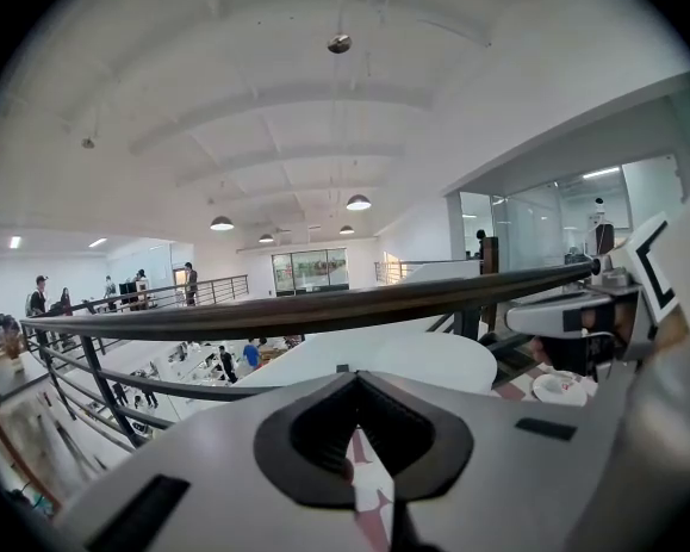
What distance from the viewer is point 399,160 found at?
377.8 centimetres

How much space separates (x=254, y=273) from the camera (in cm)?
563.0

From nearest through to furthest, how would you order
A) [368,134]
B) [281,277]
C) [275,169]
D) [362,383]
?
[362,383] < [368,134] < [275,169] < [281,277]

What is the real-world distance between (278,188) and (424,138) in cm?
385.5

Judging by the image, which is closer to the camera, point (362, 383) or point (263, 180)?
point (362, 383)

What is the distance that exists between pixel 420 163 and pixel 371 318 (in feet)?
12.423

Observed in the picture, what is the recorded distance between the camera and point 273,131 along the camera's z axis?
2.736 metres

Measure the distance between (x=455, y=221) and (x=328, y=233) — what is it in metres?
3.800

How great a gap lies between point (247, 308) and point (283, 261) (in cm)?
571.7

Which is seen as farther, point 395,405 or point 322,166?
point 322,166

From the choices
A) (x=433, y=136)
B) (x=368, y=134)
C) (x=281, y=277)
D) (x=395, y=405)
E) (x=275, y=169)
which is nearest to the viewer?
(x=395, y=405)

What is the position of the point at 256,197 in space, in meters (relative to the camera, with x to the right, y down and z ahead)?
(-2.564, -2.291, 4.742)

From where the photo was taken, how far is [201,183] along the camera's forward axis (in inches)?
137.27

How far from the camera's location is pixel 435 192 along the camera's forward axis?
283.7 centimetres

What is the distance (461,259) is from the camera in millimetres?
2929

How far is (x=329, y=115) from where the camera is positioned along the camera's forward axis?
8.308 ft

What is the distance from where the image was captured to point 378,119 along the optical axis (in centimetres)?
268.7

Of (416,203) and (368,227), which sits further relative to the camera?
(368,227)

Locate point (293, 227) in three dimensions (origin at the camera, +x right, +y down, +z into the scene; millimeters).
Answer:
(-1641, -1568, 5575)

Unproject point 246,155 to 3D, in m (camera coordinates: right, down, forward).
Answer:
(-2.124, -2.581, 3.199)

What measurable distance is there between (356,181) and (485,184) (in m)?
3.386

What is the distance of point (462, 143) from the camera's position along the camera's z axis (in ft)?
6.102

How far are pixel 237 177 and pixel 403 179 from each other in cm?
396.8
